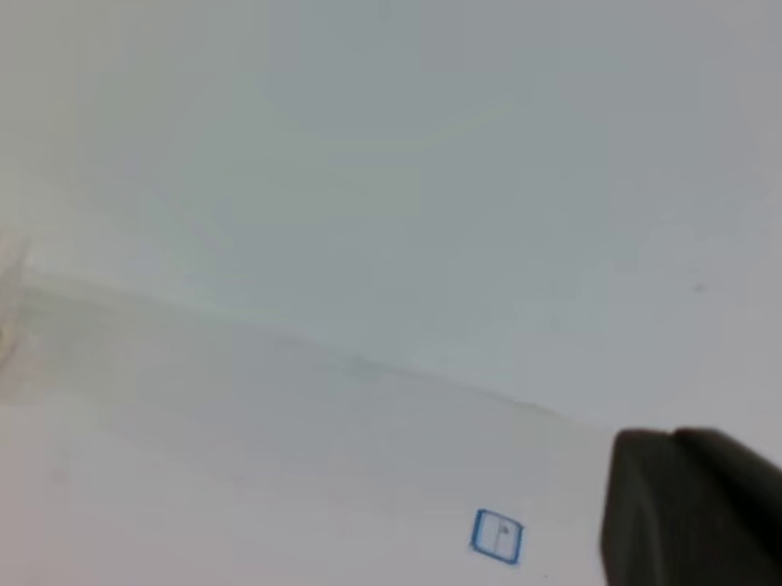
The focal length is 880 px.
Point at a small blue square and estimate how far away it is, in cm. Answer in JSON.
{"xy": [496, 534], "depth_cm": 49.2}
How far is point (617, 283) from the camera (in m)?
0.599
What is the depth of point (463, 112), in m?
0.554
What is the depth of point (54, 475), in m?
0.438
